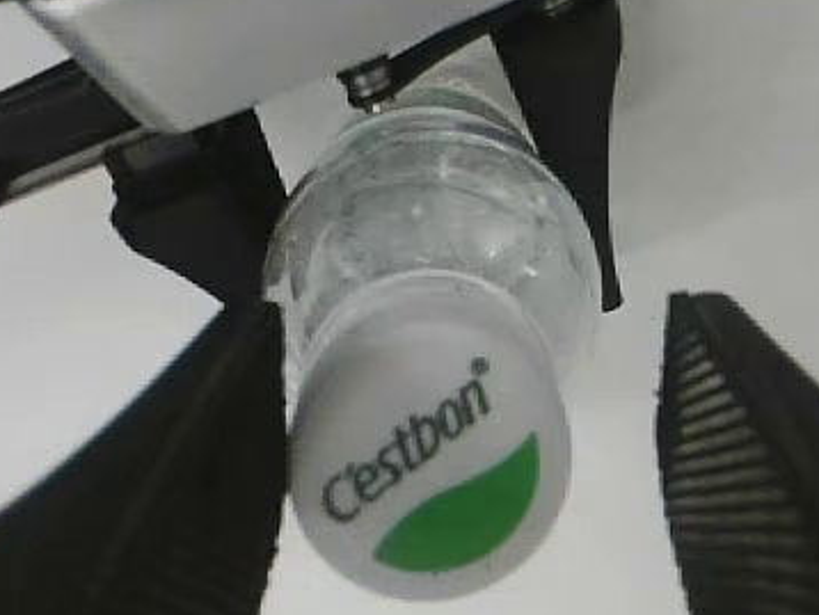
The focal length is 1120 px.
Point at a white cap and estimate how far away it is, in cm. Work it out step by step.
Location: (431, 440)
Edge pixels: (430, 273), (430, 597)
Apparent size = 597 - 273 = 324 px
Real size ≈ 3.4 cm
Depth = focal length × real size / apparent size = 1120 × 3.4 / 324 = 11.8 cm
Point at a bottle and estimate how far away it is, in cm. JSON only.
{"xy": [447, 314], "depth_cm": 11.7}
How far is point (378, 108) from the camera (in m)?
0.20
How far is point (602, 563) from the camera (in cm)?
30.8
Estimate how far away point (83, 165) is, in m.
0.21
